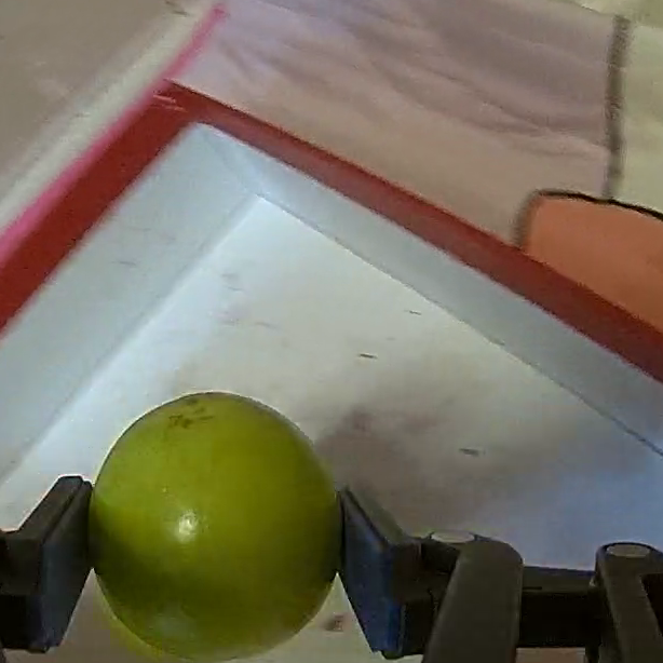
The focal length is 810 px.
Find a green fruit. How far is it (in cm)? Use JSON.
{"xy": [216, 509], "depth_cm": 12.3}
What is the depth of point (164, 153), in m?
0.298
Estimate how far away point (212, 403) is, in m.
0.138
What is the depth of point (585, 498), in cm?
19.6
